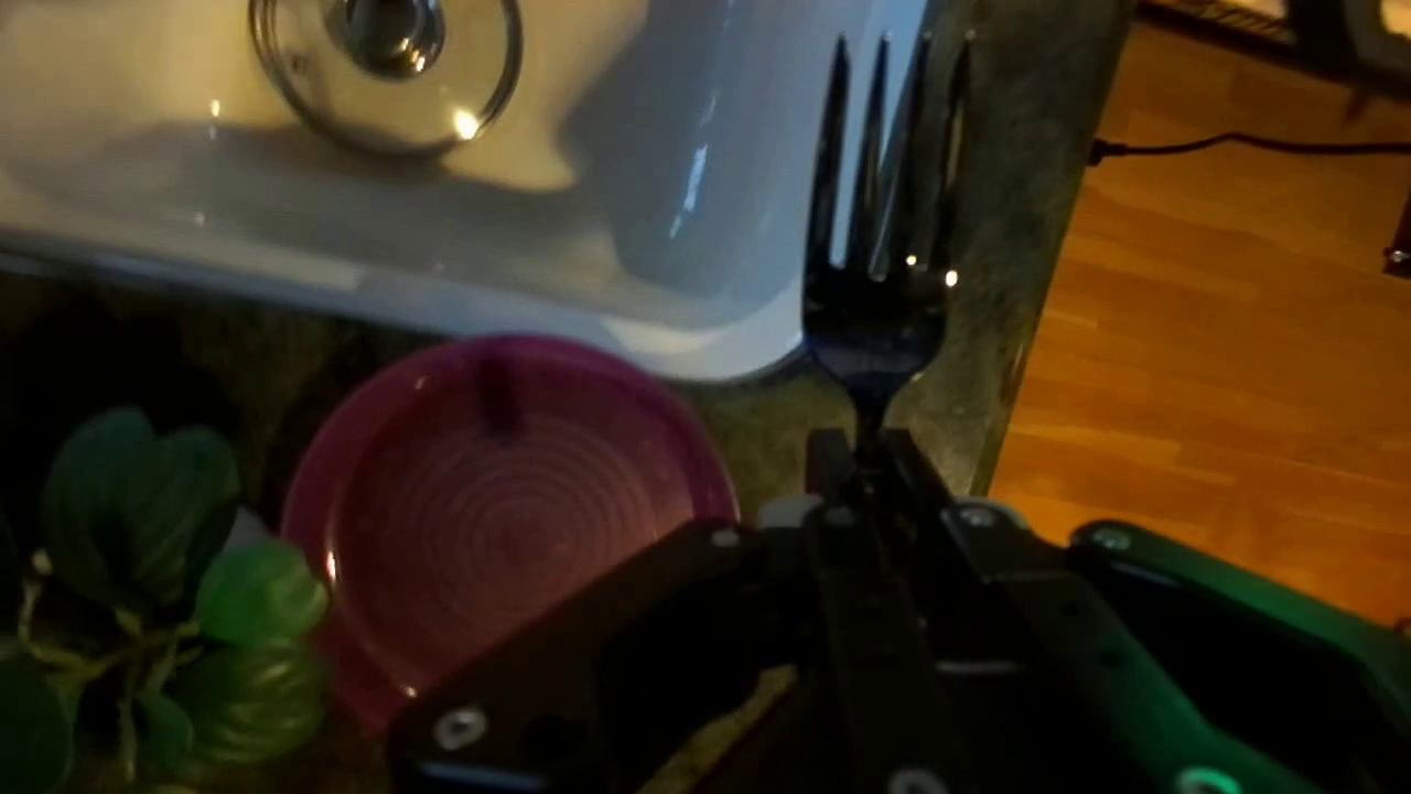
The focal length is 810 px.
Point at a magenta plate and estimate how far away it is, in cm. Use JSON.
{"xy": [507, 464], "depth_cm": 34.6}
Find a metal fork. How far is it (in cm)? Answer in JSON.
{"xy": [874, 296], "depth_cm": 16.0}
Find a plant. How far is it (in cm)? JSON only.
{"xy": [159, 660], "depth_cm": 24.9}
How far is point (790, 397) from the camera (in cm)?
36.5
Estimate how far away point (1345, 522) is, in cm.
151.0
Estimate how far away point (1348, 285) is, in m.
1.42
